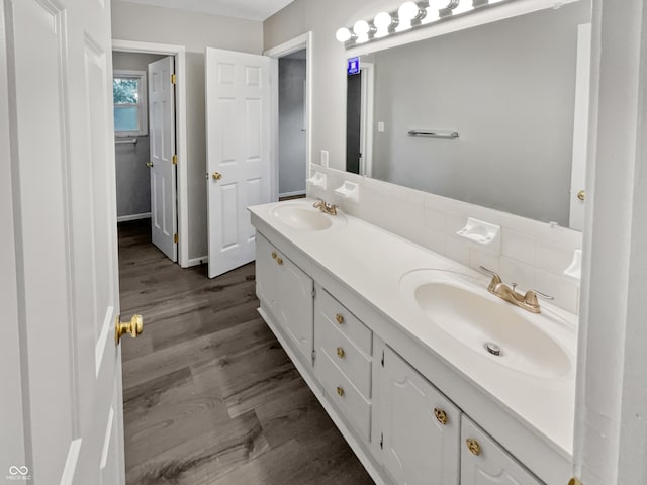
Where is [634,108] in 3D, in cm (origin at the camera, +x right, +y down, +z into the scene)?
(28, -12, 37)

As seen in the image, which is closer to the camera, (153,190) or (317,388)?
(317,388)

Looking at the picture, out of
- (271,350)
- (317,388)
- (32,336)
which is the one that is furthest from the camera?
(271,350)

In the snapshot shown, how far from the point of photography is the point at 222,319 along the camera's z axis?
2.95m

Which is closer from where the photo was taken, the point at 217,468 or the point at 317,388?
the point at 217,468

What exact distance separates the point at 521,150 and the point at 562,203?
0.26 meters

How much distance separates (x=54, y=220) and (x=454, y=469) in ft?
3.59

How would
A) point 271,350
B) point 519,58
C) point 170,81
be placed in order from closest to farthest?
1. point 519,58
2. point 271,350
3. point 170,81

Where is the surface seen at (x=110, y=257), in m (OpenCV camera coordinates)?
(-0.47, 0.03, 0.93)

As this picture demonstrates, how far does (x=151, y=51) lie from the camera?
348cm

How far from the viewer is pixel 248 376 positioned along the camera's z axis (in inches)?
90.3

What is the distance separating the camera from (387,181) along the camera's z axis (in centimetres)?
223

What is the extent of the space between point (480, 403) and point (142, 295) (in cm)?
298

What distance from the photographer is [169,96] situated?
12.3ft

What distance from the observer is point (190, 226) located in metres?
3.98

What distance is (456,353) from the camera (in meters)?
1.06

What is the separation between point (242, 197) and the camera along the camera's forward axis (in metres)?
3.83

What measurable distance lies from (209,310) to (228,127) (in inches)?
62.0

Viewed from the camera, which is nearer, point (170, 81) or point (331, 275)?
point (331, 275)

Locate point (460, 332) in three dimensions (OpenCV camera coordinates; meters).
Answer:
(0.46, 0.31, 1.41)

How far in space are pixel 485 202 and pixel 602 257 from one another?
4.24 ft

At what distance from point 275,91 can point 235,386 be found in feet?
8.87

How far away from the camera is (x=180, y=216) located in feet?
12.8
